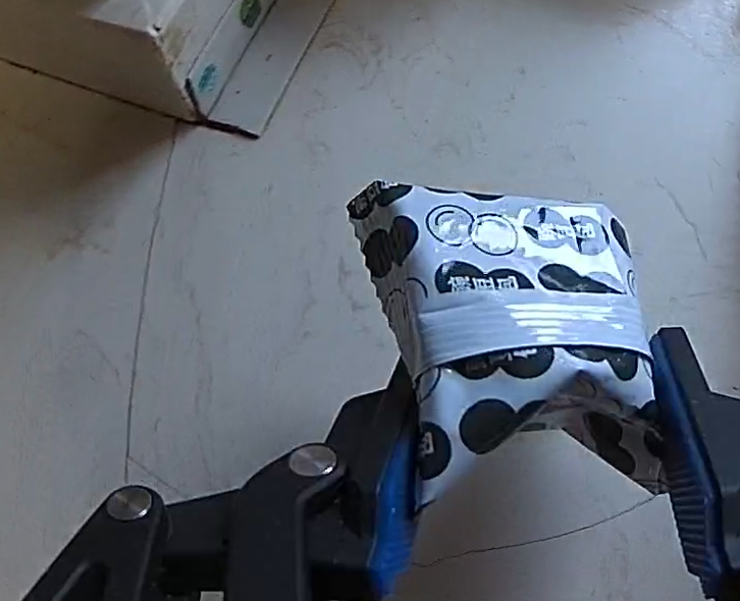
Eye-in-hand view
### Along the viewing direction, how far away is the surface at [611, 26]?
16.3 cm

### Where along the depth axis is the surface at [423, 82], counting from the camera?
16.3 cm

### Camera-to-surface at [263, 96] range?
16.5 cm

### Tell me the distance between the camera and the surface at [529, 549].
13.4 cm

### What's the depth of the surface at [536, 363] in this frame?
8.8 cm

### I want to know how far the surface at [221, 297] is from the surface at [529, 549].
9.3 cm

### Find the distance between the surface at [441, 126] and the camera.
15.9 cm

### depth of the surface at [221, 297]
15.4 cm

